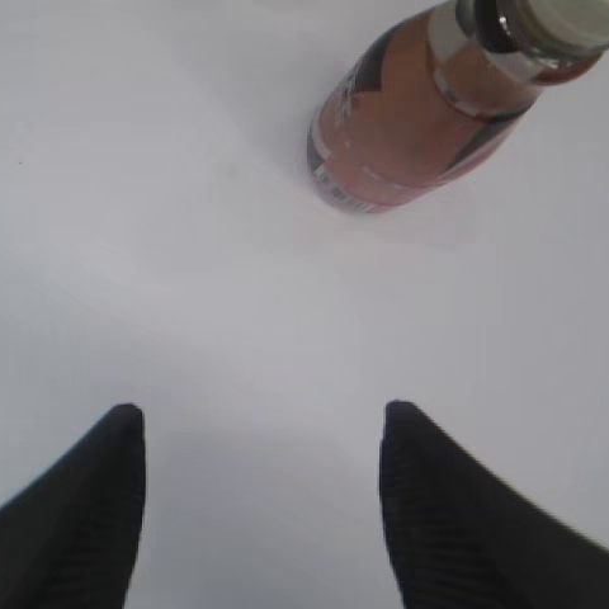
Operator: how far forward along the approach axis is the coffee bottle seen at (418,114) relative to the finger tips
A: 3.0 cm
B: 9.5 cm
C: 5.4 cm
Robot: B
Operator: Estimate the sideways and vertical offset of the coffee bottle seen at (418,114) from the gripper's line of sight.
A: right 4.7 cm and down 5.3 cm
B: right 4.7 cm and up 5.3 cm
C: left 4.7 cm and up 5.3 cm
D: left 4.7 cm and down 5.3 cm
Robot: B
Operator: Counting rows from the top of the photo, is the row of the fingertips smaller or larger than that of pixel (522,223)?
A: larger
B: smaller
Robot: A
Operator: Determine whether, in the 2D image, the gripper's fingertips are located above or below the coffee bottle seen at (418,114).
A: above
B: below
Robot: B
